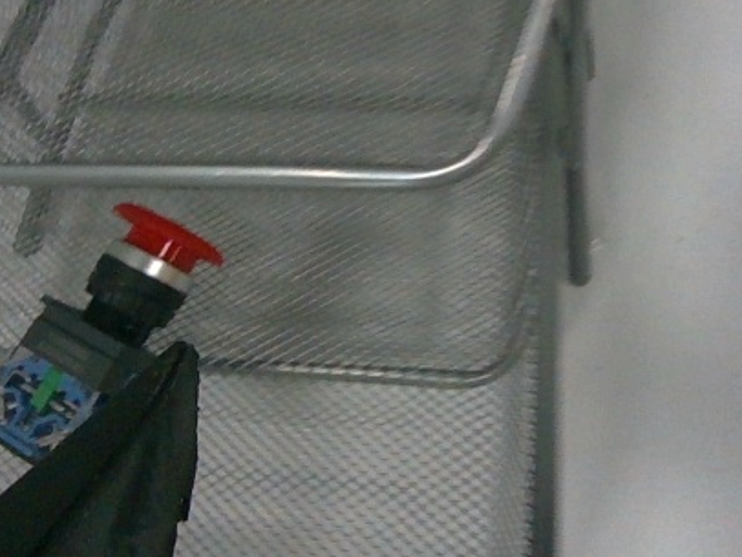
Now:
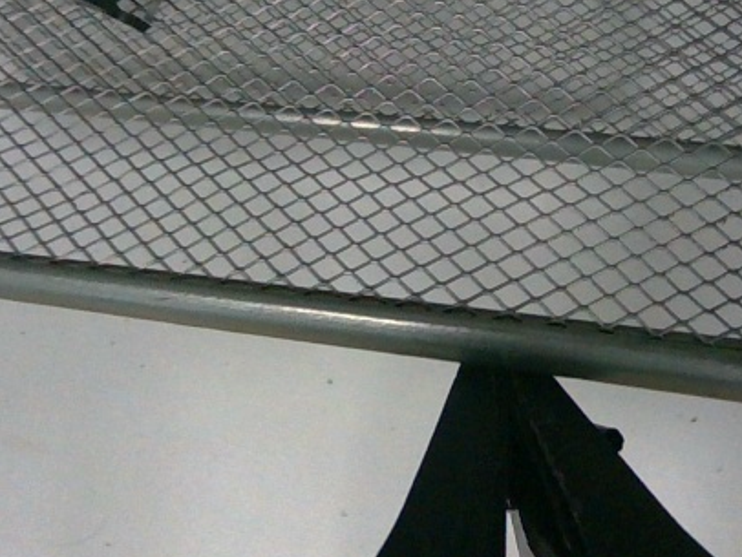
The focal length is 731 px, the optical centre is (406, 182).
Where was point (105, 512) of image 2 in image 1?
out of view
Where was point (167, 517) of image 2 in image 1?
out of view
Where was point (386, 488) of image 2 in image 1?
out of view
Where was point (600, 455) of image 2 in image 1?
on the gripper
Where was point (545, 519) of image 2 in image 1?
on the gripper
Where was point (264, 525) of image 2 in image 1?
out of view
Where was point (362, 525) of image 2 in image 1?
out of view
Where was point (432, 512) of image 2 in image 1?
on the gripper
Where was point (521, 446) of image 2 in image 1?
on the gripper
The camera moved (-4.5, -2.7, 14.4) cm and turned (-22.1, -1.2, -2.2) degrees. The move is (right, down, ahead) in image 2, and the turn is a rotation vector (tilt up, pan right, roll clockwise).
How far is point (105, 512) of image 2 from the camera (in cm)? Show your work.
Same point in image 1: out of view, so can't triangulate
Depth by eye ≈ 19.3 cm
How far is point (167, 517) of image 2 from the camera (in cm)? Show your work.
Same point in image 1: out of view, so can't triangulate
Depth by eye ≈ 19.0 cm
